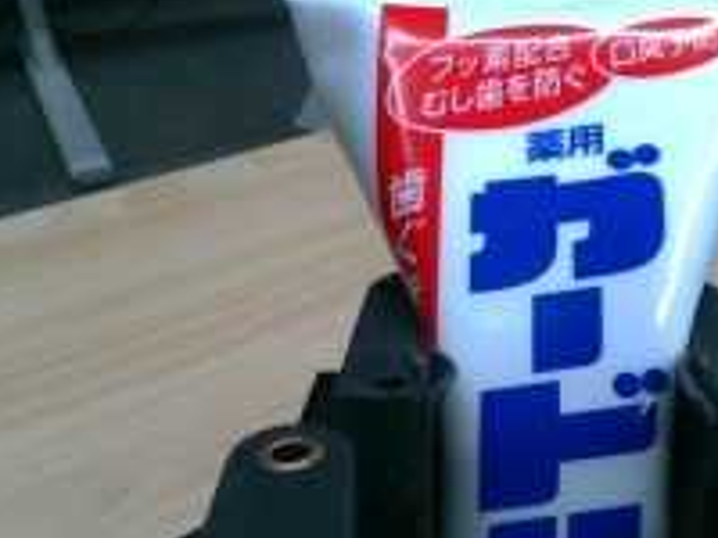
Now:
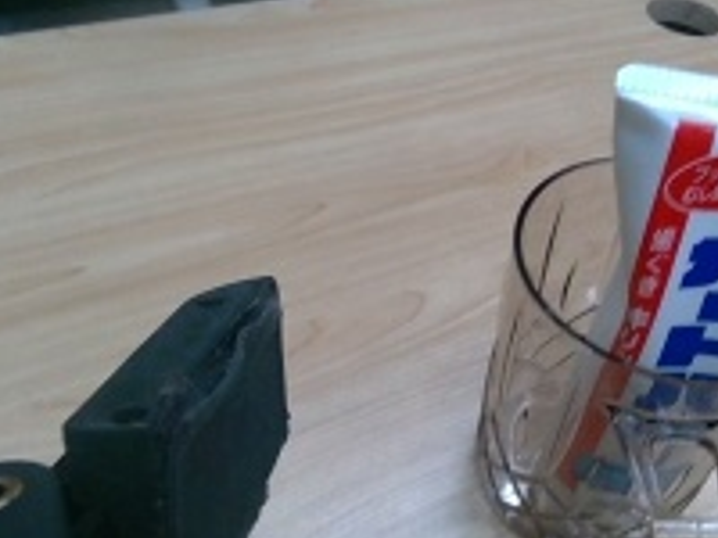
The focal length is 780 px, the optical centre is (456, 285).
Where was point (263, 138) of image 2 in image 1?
[62, 398]
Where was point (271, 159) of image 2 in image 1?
[70, 427]
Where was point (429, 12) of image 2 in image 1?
[256, 196]
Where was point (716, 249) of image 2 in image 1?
moved
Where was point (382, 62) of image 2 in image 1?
[202, 272]
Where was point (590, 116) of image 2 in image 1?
hidden
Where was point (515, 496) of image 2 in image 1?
out of view
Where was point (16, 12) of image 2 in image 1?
out of view
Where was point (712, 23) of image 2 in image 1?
hidden
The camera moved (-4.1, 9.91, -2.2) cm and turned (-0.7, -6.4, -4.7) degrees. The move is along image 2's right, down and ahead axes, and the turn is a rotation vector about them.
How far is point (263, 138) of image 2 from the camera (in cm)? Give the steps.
In image 1: (62, 398)
Lens distortion: small
With the camera's turn undone = (62, 398) rotated by (0.7, 6.4, 4.7) degrees = (159, 356)
Shift in y = 356 - 138 = 218 px
Pixels from centre = 356 - 285 = 71 px
Depth = (focal length · move down - pixels from centre · move ahead) / shift = (780 · 9.91 - 71 · (-2.2)) / 218 = (7729.8 - (-156.2)) / 218 = 7886 / 218 = 36.2 cm
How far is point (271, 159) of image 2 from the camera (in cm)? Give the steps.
In image 1: (70, 427)
Lens distortion: small
With the camera's turn undone = (70, 427) rotated by (0.7, 6.4, 4.7) degrees = (164, 384)
Shift in y = 384 - 159 = 225 px
Pixels from centre = 384 - 285 = 99 px
Depth = (focal length · move down - pixels from centre · move ahead) / shift = (780 · 9.91 - 99 · (-2.2)) / 225 = (7729.8 - (-217.8)) / 225 = 7947.6 / 225 = 35.3 cm
